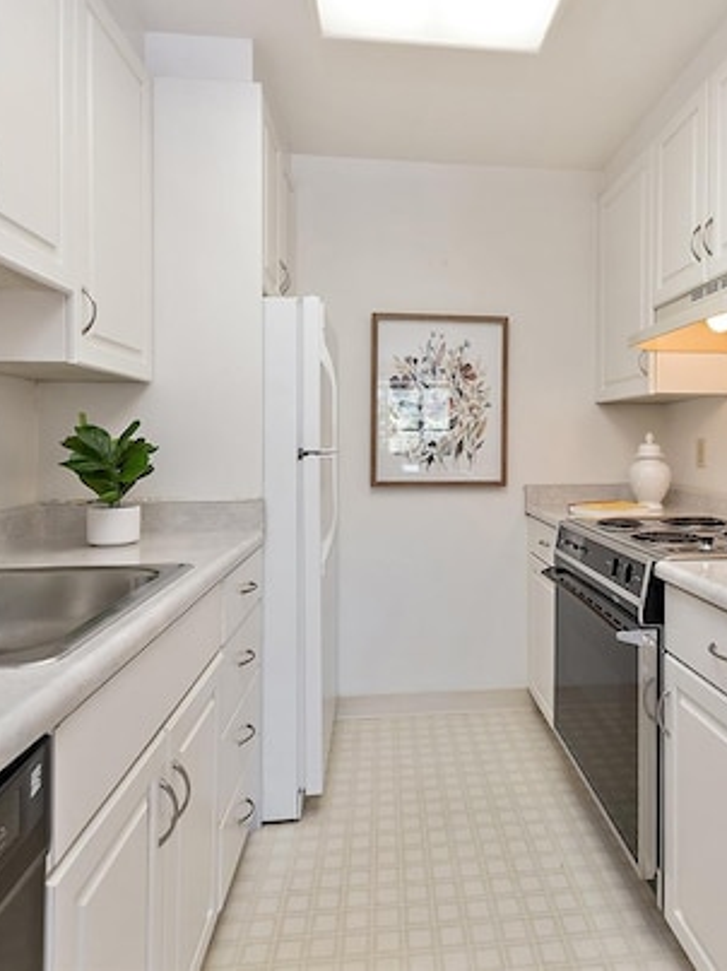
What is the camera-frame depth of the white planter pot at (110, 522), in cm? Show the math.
Edge pixels: (85, 525), (141, 525)
Real size across the line of sight ≈ 14.9 cm
Apparent size = 141 - 85 = 56 px
Focal length ≈ 640 px
Distance = focal length * real size / apparent size = 640 * 14.9 / 56 = 170.3 cm
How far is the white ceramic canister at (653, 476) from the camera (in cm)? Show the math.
Edge pixels: (649, 432), (656, 511)
Real size across the line of sight ≈ 32.5 cm
Apparent size = sqrt((656 - 649)^2 + (511 - 432)^2) = 79 px
Distance = focal length * real size / apparent size = 640 * 32.5 / 79 = 263.3 cm
